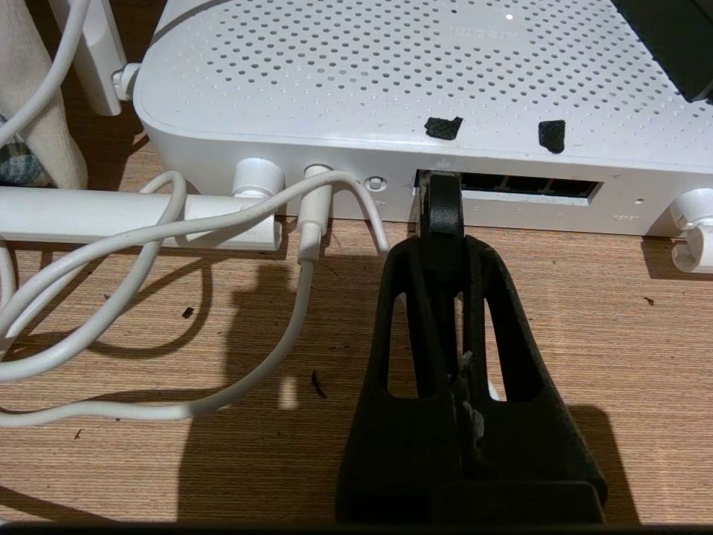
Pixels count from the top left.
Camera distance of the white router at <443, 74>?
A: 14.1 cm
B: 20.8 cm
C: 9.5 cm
A: 14.1 cm
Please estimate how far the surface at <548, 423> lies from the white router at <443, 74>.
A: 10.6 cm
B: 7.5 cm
A: 10.6 cm
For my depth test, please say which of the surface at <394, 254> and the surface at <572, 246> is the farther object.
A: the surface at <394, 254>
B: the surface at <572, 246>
B: the surface at <572, 246>
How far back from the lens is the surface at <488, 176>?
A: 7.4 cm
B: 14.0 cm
B: 14.0 cm
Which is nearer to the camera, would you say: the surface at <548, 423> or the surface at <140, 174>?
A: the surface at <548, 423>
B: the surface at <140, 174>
A: the surface at <548, 423>
